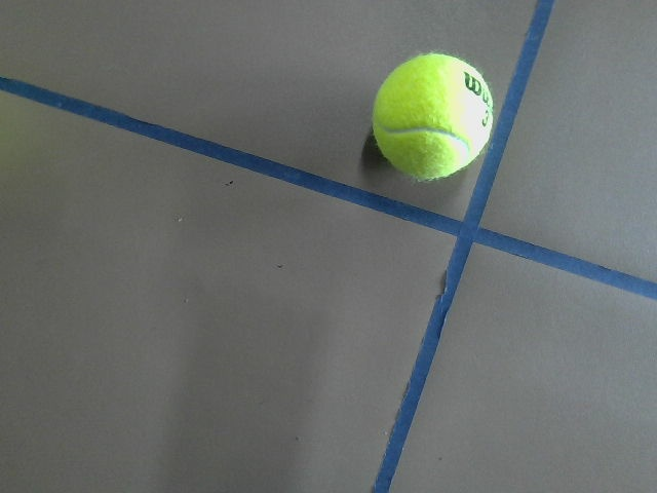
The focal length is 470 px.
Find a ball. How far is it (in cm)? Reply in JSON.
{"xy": [432, 118], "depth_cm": 24.8}
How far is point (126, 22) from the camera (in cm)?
32.3
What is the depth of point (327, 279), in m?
0.315
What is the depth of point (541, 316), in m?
0.307
